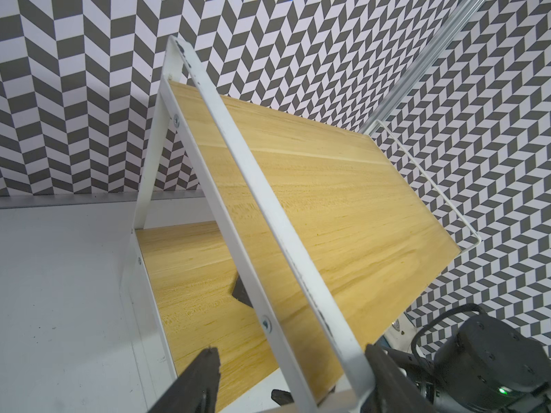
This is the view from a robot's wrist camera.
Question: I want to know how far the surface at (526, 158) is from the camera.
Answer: about 518 mm

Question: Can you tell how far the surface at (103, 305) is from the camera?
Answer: about 329 mm

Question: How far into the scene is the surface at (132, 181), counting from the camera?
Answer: about 455 mm

